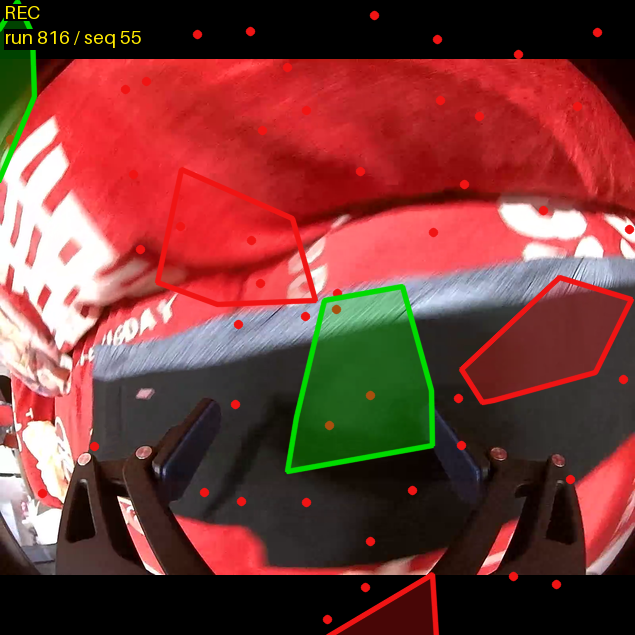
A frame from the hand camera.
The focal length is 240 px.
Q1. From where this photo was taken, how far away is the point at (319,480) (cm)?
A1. 14.7

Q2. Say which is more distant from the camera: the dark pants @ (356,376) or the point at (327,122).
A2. dark pants @ (356,376)

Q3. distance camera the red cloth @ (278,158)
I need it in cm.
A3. 11.4

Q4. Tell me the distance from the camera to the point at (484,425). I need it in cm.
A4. 12.2

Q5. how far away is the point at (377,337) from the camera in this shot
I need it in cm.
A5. 16.7

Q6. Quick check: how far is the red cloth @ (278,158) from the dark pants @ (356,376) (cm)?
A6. 14.7

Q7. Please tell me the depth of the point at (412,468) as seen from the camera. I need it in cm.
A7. 13.1

